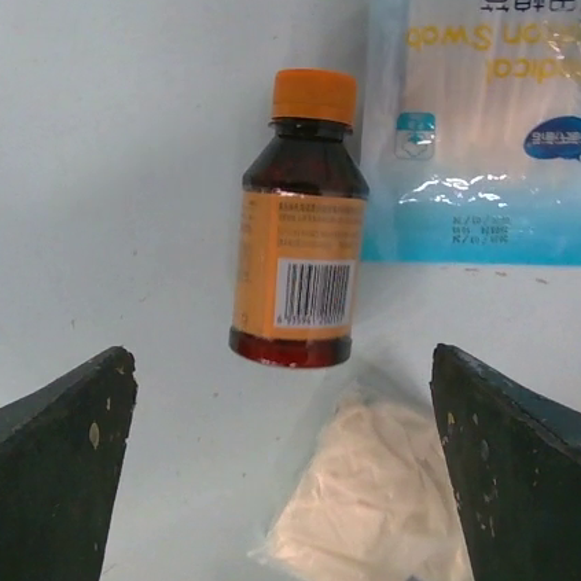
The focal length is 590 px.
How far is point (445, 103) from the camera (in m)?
0.210
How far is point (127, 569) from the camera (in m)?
0.271
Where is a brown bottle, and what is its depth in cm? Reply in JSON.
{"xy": [305, 187], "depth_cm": 19.0}
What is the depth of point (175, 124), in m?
0.236
